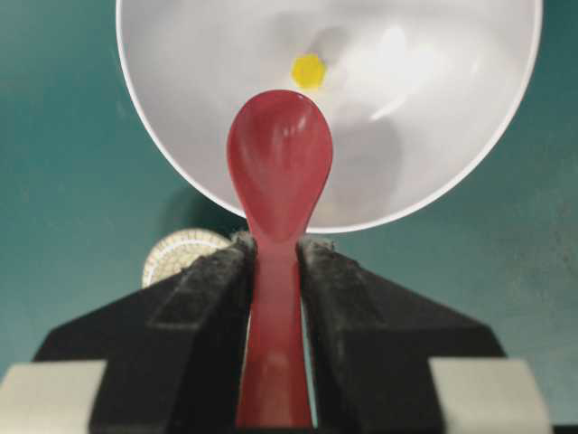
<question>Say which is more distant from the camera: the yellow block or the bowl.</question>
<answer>The yellow block</answer>
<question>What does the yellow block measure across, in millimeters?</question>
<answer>About 14 millimeters</answer>
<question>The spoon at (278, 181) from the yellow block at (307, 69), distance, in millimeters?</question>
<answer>About 96 millimeters</answer>
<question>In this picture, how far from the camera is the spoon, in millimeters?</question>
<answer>About 167 millimeters</answer>
